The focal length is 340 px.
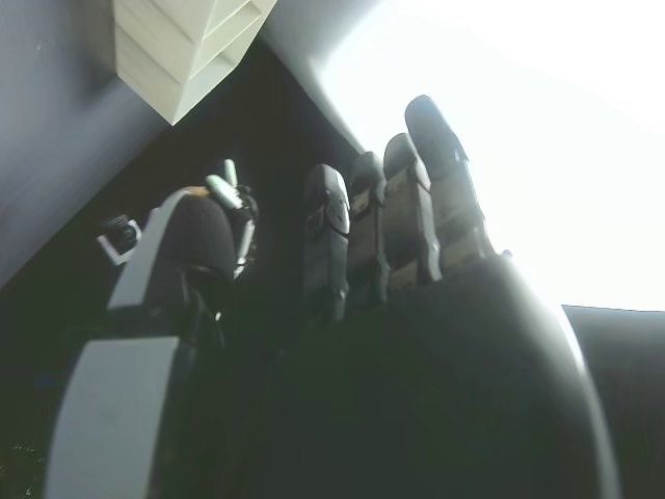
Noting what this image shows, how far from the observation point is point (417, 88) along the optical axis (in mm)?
552

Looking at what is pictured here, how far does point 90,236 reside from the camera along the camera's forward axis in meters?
0.82
